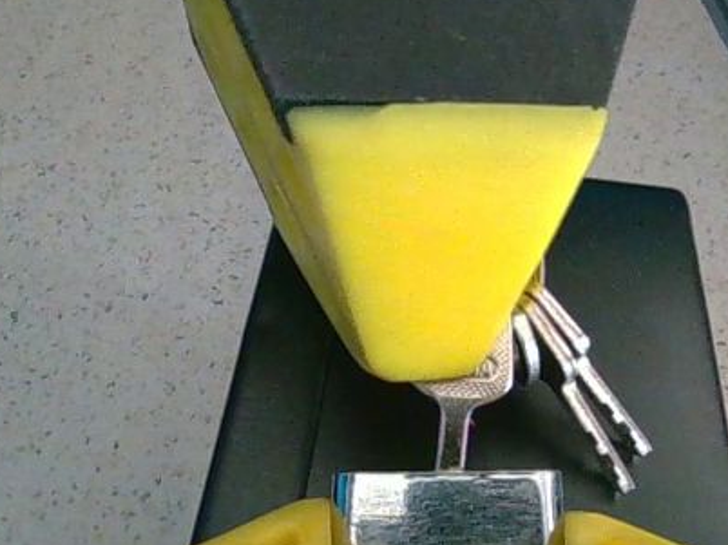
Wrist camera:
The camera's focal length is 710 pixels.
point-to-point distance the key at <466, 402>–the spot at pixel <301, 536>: 2.8 cm
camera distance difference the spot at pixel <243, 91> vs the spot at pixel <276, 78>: 2.2 cm
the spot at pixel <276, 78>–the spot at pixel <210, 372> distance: 27.3 cm
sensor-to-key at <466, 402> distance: 9.4 cm
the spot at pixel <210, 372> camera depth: 33.0 cm
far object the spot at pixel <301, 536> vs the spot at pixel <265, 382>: the spot at pixel <265, 382>
